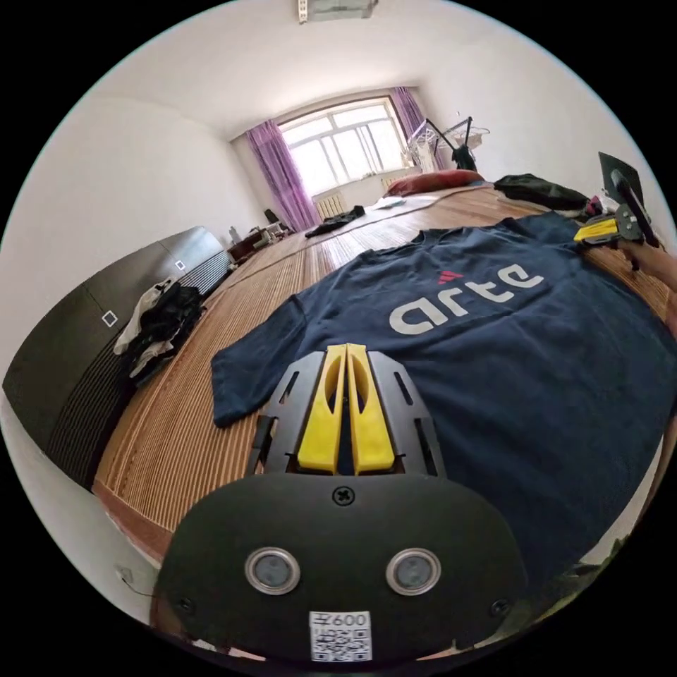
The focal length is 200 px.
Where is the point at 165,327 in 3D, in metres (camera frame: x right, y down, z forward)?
(-0.623, -0.062, 0.541)

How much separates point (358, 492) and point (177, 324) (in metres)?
0.816

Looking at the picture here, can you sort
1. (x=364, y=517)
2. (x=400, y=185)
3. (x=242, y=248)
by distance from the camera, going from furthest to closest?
(x=242, y=248) → (x=400, y=185) → (x=364, y=517)

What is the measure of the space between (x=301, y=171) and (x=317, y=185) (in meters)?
0.440

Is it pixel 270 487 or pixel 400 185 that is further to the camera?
pixel 400 185

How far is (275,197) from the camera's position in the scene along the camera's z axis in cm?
299.3

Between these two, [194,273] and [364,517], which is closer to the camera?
[364,517]

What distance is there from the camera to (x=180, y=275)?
1.149m

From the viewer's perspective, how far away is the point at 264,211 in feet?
10.254

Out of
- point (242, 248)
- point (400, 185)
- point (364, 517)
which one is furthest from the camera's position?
point (242, 248)

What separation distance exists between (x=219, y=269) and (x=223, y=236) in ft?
2.171

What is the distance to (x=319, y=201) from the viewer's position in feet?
11.067

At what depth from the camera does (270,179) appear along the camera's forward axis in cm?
275.4

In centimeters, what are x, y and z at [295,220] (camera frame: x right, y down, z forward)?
(-88.6, -241.7, 337.5)

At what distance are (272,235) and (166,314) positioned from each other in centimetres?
186.5

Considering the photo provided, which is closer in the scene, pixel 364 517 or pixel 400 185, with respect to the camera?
pixel 364 517

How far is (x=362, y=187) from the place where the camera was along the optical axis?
3.212 m

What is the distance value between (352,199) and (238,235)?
8.424 ft

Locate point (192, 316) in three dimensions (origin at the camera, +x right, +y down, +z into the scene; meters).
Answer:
(-0.598, -0.113, 0.670)

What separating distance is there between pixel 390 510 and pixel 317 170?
4512 millimetres

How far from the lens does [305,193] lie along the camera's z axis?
3074 millimetres

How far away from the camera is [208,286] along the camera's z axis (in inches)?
55.66

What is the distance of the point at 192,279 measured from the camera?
1.260m
